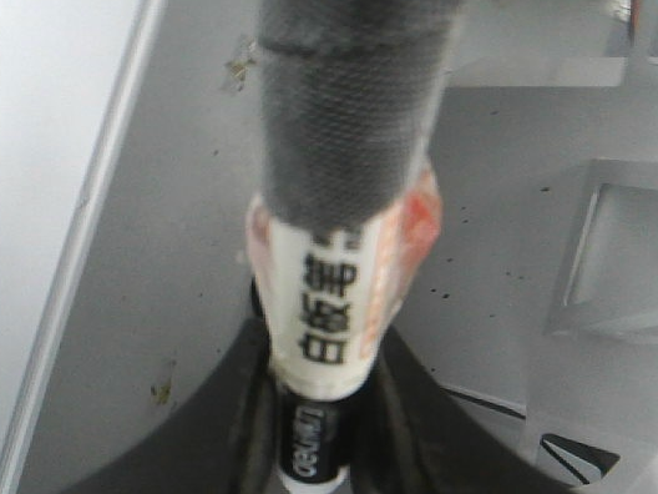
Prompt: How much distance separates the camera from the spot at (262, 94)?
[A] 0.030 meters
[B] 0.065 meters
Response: B

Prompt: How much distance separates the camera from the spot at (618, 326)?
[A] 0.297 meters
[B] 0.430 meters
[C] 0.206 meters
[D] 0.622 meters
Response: B

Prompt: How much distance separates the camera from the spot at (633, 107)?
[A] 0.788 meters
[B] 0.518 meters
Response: B

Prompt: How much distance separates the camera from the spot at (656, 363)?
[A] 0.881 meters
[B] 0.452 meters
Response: B

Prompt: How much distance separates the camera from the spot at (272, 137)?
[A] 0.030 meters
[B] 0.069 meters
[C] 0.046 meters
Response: B

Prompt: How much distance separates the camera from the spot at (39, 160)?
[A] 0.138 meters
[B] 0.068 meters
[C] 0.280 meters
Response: C

